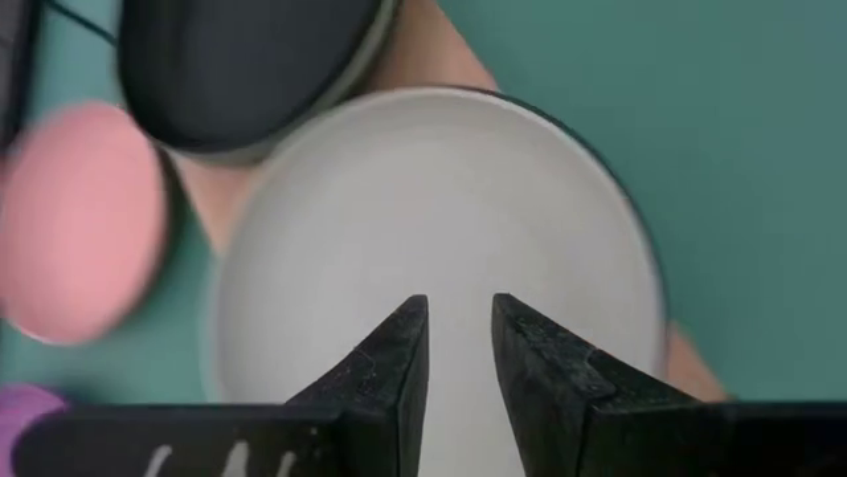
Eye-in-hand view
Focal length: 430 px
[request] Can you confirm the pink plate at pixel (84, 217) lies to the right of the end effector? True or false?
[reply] False
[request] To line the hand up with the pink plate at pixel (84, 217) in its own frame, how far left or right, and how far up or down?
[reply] It's 30.0 cm left and 4.7 cm down in the gripper's frame.
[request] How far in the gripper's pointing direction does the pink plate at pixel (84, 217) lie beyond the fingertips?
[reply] About 24.5 cm along the axis.
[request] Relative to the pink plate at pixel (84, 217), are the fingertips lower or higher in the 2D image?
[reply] The fingertips are lower in the 2D image.
